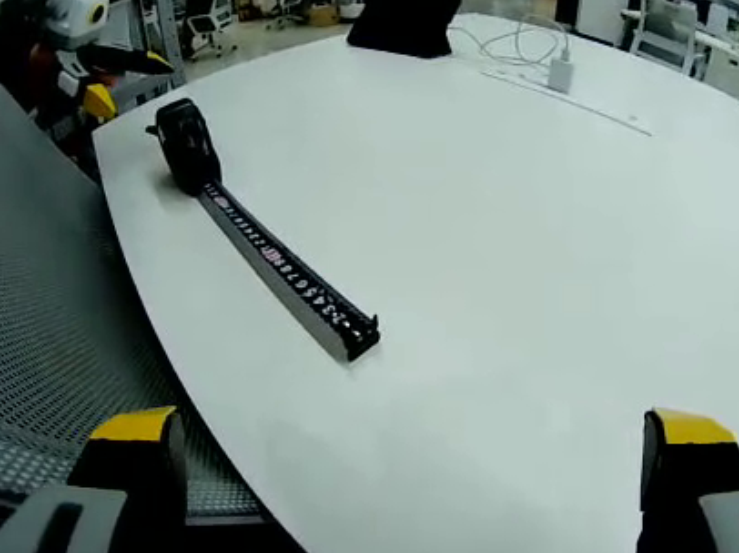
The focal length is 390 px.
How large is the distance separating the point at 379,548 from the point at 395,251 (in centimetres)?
20.1

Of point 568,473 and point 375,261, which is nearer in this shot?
point 568,473

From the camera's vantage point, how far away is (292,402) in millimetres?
209

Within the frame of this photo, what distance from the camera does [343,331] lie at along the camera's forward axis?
0.735 ft

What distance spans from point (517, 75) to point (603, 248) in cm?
42.7

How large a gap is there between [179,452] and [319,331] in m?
0.148

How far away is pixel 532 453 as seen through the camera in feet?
0.577

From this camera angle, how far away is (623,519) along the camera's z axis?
0.139 metres

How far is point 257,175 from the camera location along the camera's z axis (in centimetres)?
37.4

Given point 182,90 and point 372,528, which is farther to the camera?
point 182,90

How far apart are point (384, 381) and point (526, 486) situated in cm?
9.9

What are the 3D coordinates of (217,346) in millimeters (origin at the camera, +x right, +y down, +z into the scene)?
(-99, 47, 237)

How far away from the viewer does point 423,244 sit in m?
0.288

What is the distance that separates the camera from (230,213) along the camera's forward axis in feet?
1.038

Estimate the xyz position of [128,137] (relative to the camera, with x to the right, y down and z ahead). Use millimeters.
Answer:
(-384, -204, 492)

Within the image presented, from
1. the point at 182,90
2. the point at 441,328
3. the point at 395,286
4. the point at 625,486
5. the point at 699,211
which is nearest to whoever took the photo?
the point at 625,486

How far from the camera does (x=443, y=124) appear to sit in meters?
0.428

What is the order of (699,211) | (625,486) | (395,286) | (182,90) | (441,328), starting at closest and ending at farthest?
(625,486)
(441,328)
(395,286)
(699,211)
(182,90)

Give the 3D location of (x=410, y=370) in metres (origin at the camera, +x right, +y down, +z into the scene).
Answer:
(0.023, 0.055, 0.219)

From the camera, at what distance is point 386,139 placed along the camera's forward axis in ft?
1.337

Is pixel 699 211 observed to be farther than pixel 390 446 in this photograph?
Yes

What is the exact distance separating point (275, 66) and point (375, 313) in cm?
61.6

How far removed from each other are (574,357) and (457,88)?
0.446 meters
